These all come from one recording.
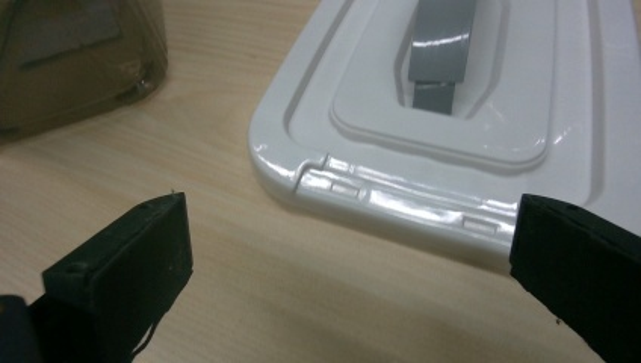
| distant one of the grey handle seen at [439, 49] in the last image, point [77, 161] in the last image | point [77, 161] in the last image |
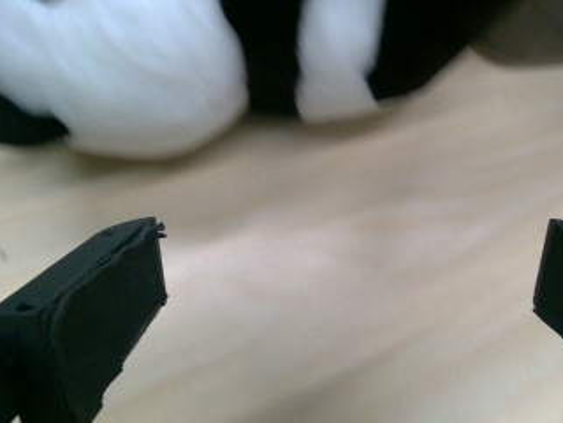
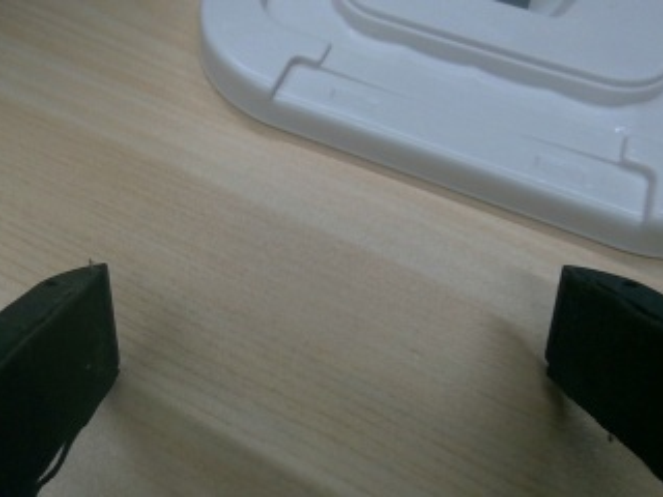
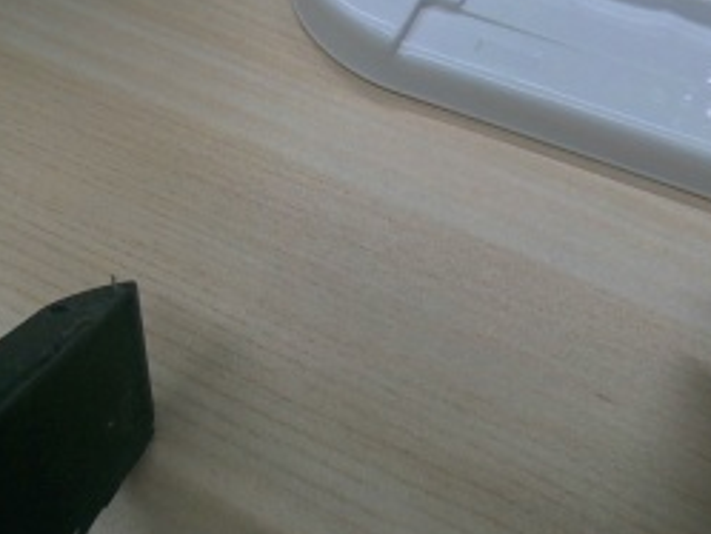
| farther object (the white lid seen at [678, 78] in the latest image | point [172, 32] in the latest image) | point [172, 32] in the latest image |
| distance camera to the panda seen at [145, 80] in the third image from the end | 0.139 meters |
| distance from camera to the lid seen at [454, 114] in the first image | 0.156 meters |
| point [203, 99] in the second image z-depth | 0.152 meters |
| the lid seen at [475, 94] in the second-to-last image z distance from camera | 0.127 meters |
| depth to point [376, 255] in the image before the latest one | 0.112 meters |
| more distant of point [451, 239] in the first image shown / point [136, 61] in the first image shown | point [136, 61] in the first image shown |
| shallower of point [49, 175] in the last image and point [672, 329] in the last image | point [672, 329] in the last image |
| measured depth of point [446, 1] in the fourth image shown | 0.122 meters |
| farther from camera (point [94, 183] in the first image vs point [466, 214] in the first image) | point [94, 183] in the first image |
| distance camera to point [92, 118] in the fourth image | 0.129 meters |
